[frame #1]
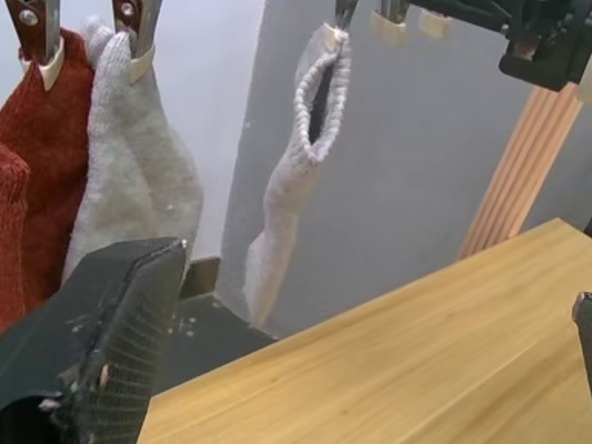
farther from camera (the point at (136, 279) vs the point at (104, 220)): the point at (104, 220)
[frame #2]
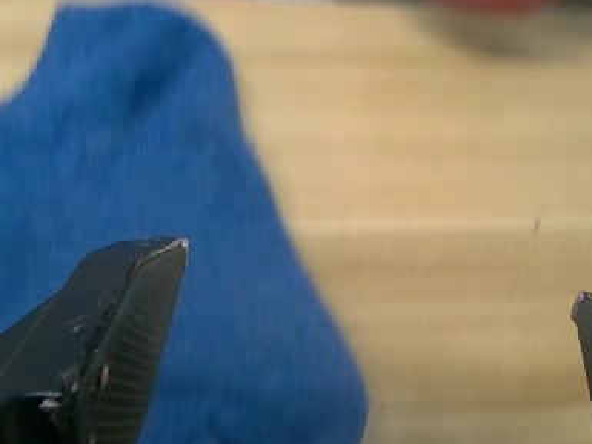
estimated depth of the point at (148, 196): 18.5 centimeters
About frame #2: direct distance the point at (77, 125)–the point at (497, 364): 15.0 centimeters
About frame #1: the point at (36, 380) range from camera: 6.4 centimeters
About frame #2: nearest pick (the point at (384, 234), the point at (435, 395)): the point at (435, 395)
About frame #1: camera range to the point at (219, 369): 37.3 centimeters
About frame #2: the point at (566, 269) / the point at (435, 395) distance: 7.6 centimeters
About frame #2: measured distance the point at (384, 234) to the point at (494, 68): 11.4 centimeters
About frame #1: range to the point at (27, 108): 23.4 centimeters
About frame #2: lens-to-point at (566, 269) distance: 21.7 centimeters
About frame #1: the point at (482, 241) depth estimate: 65.2 centimeters
